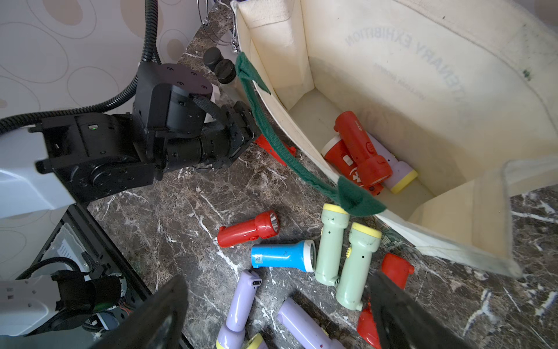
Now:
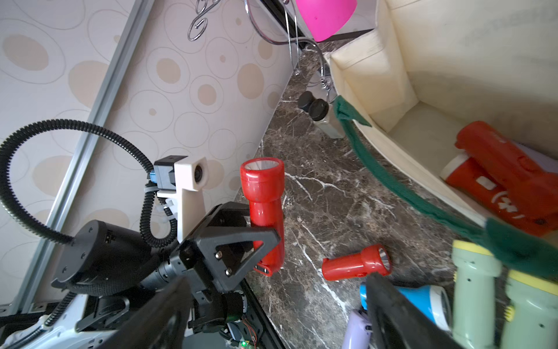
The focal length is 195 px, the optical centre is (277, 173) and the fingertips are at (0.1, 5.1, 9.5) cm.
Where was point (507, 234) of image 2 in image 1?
[349, 187]
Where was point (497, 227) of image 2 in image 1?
[344, 182]
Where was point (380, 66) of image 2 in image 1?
[285, 38]
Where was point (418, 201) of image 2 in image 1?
[302, 171]
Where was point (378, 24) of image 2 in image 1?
out of view
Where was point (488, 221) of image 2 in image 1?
[339, 178]
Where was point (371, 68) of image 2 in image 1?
[277, 37]
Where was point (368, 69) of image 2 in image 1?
[274, 37]
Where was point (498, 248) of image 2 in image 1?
[343, 199]
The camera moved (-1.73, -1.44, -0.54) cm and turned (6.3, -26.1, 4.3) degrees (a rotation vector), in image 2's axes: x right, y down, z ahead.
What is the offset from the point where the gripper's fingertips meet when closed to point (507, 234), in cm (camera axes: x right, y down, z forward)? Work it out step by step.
Same point in image 1: (349, 187)
Lens distortion: small, but non-square pixels can throw off triangulation
Depth by eye ≈ 11.3 cm
Right of the camera ≈ 13.3 cm
Down from the camera ≈ 3.3 cm
Offset = (right, down, depth) - fingertips = (13.3, 3.3, 11.3) - (0.1, 5.1, 9.5) = (13.2, -1.8, 1.8) cm
Is that point where the fingertips would close? no
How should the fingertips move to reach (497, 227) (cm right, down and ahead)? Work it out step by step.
Same point in image 1: (344, 182)
Lens distortion: small, but non-square pixels can throw off triangulation
Depth by eye ≈ 11.6 cm
Right of the camera ≈ 13.1 cm
Down from the camera ≈ 3.0 cm
Offset = (right, down, depth) - fingertips = (13.1, 3.0, 11.6) - (0.1, 5.1, 9.5) = (13.0, -2.1, 2.1) cm
Is that point where the fingertips would close? no
